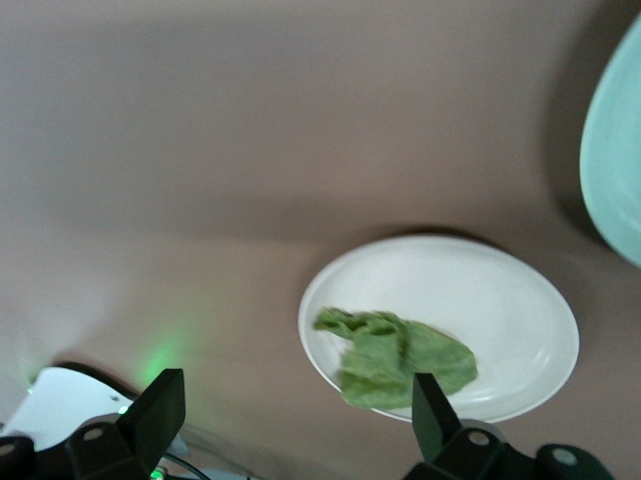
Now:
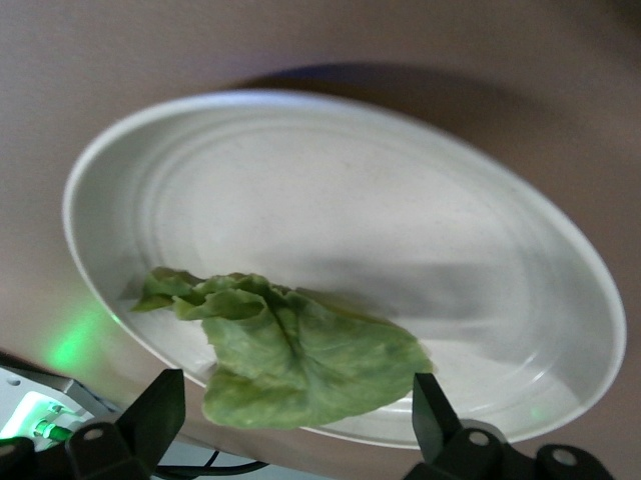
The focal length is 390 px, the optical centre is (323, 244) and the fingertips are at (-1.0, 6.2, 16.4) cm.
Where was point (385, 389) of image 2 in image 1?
[453, 382]
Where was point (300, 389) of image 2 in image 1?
[401, 383]
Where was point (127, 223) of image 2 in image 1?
[335, 287]
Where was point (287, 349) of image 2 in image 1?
[399, 357]
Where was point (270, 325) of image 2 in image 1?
[395, 340]
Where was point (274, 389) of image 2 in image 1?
[384, 383]
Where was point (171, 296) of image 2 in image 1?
[336, 322]
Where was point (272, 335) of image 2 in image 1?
[395, 347]
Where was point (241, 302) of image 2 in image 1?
[381, 327]
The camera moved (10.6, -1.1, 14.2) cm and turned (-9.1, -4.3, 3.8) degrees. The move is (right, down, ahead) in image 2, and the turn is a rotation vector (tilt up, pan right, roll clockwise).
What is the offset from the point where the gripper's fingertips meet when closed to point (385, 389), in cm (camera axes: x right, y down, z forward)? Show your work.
Match in image 1: (453, 382)
Lens distortion: small
With the camera's turn undone = (453, 382) rotated by (9.1, 4.3, -3.8) degrees = (487, 309)
Parallax in x = 487 - 385 = 102 px
Pixels from centre = 487 - 323 = 164 px
Depth = (focal length * move right - pixels from centre * move ahead) / parallax = (390 * 10.6 - 164 * 14.2) / 102 = (4134 - 2328.8) / 102 = 1805.2 / 102 = 17.7 cm
Right of the camera = (x - centre x) * depth / focal length = (385 - 323) * 17.7 / 390 = 2.8 cm
Down from the camera = (y - centre y) * depth / focal length = (389 - 244) * 17.7 / 390 = 6.6 cm
Offset = (right, down, depth) - fingertips = (2.8, 6.6, 17.7) - (-1.0, 6.2, 16.4) = (3.8, 0.4, 1.3) cm
Between the fingers? maybe
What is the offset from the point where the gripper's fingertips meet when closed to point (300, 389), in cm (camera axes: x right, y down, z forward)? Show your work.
Match in image 1: (401, 383)
Lens distortion: small
With the camera's turn undone = (401, 383) rotated by (9.1, 4.3, -3.8) degrees = (435, 312)
Parallax in x = 435 - 300 = 135 px
Pixels from centre = 435 - 323 = 112 px
Depth = (focal length * move right - pixels from centre * move ahead) / parallax = (390 * 10.6 - 112 * 14.2) / 135 = (4134 - 1590.4) / 135 = 2543.6 / 135 = 18.8 cm
Right of the camera = (x - centre x) * depth / focal length = (300 - 323) * 18.8 / 390 = -1.1 cm
Down from the camera = (y - centre y) * depth / focal length = (389 - 244) * 18.8 / 390 = 7.0 cm
Offset = (right, down, depth) - fingertips = (-1.1, 7.0, 18.8) - (-1.0, 6.2, 16.4) = (-0.1, 0.8, 2.4) cm
Between the fingers? no
